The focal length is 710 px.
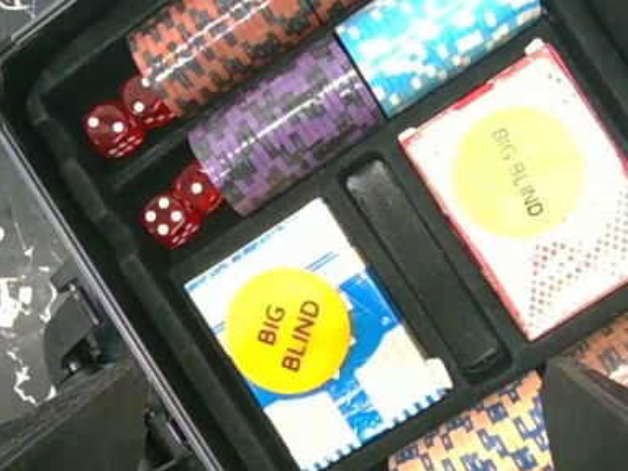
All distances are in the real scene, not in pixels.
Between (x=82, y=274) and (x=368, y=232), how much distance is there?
0.368ft

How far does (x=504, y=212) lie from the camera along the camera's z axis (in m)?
0.261

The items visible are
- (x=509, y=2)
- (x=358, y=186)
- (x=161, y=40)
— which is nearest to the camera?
(x=509, y=2)

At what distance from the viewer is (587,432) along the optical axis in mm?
116

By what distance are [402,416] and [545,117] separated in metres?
0.124

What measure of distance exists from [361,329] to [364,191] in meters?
0.059

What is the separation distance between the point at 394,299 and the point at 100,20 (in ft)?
0.517

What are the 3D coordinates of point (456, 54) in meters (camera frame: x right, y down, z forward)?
(0.052, -0.065, 0.259)

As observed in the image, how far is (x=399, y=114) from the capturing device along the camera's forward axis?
0.276m

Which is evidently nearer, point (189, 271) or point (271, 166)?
point (271, 166)

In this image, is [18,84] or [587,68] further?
[18,84]

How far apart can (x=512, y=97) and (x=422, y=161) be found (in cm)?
4.0

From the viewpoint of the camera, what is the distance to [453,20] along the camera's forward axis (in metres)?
0.252

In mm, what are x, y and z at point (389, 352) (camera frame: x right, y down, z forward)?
(29, 45, 270)

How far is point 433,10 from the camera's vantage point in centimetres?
25.3

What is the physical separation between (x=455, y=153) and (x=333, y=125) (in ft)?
0.152

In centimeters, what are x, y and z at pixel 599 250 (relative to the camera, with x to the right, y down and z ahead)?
(10.6, 0.5, 25.7)

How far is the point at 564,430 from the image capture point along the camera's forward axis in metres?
0.128

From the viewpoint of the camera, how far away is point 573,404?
12.4 cm

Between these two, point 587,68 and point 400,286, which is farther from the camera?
point 400,286

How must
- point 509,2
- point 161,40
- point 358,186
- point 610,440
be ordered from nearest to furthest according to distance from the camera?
point 610,440 < point 509,2 < point 161,40 < point 358,186

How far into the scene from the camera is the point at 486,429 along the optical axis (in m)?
0.254

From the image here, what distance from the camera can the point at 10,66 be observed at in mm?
281
